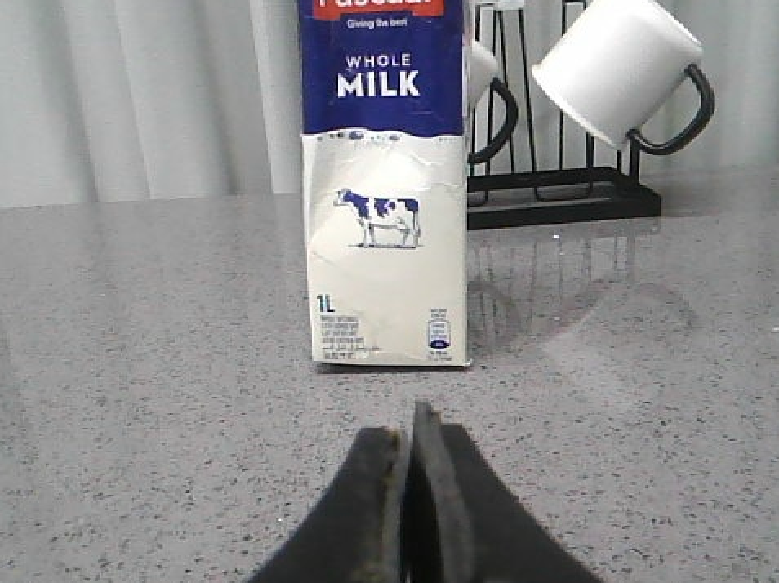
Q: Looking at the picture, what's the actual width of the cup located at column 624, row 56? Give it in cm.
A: ~11.6 cm.
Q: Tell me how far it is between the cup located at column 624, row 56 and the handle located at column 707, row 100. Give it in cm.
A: ~6.7 cm.
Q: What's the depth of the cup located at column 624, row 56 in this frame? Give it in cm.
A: ~54.8 cm.
